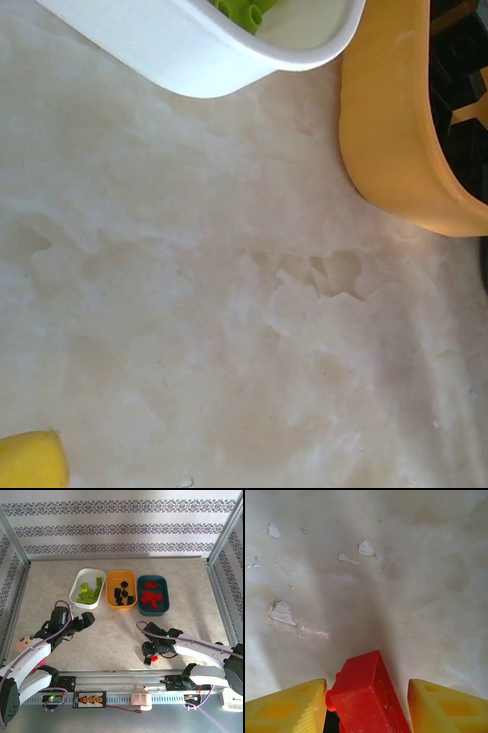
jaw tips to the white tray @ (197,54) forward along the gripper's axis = 0.10 m
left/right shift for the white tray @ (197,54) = Left by 0.03 m
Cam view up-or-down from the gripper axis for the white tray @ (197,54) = Up
